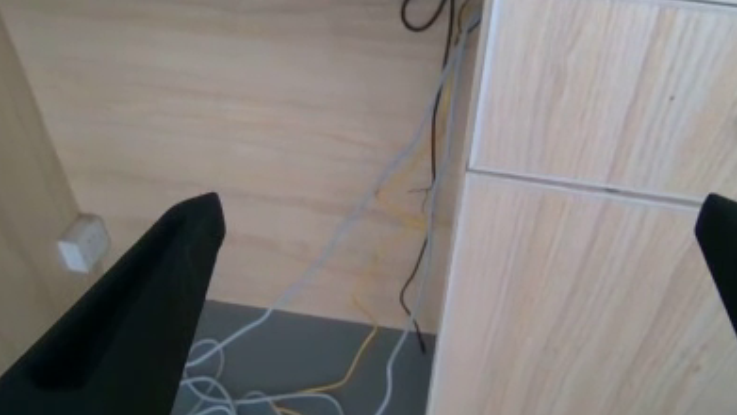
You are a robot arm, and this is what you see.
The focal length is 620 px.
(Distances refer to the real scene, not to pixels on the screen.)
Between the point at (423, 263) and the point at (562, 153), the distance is 750mm.
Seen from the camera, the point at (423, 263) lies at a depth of 1120mm.
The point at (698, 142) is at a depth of 358mm.
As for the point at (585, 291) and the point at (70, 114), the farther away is the point at (70, 114).
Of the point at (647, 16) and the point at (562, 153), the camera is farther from the point at (562, 153).
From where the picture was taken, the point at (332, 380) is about 1160mm away.
